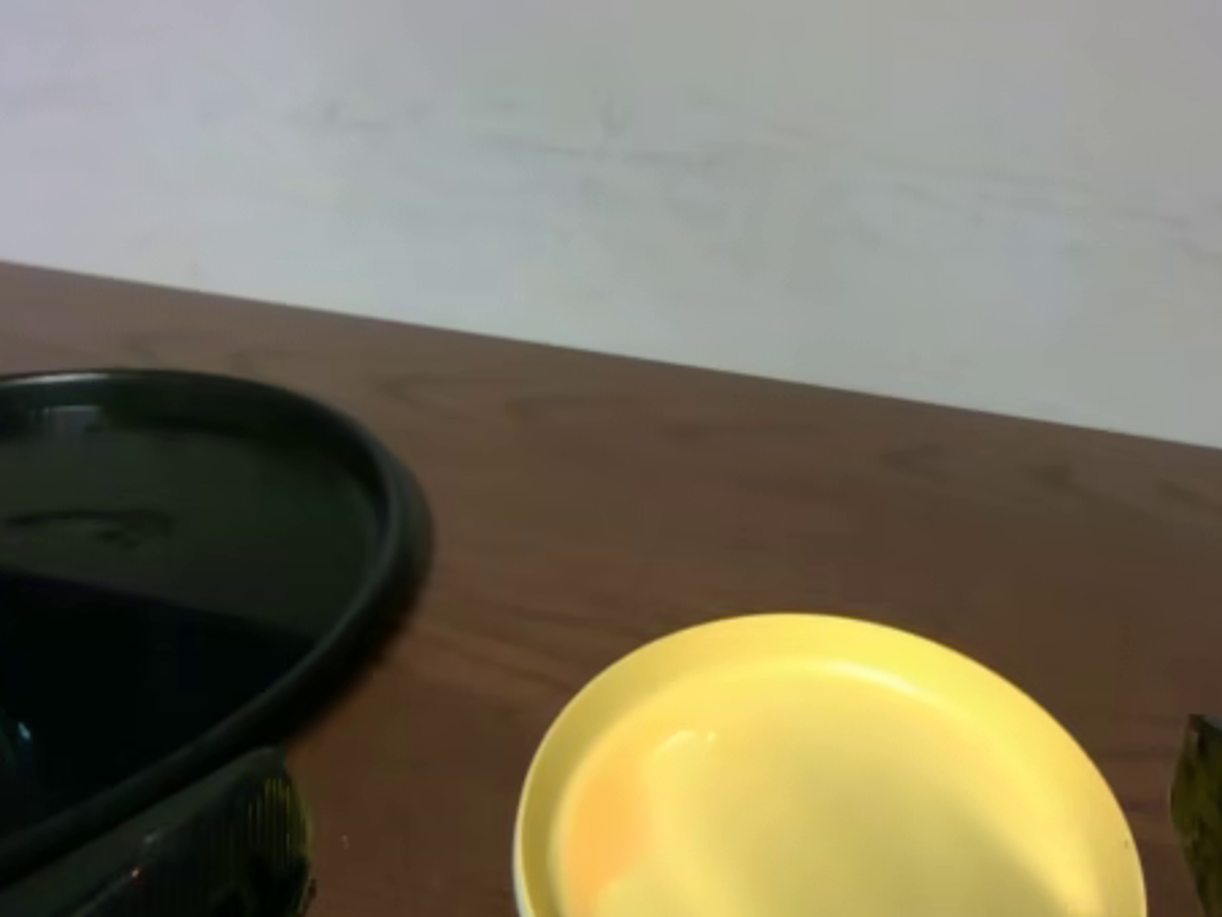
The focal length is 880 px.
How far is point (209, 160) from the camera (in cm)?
62.9
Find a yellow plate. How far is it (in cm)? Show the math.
Position in the image: (812, 807)
Opposite edges: (523, 793), (1109, 793)
Size in the image = 1109 − 523 = 586 px
Physical size ≈ 18.5 cm
Distance from the camera = focal length × physical size ÷ size in the image = 880 × 18.5 ÷ 586 = 27.8 cm
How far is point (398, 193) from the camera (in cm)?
61.1
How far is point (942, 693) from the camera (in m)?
0.327
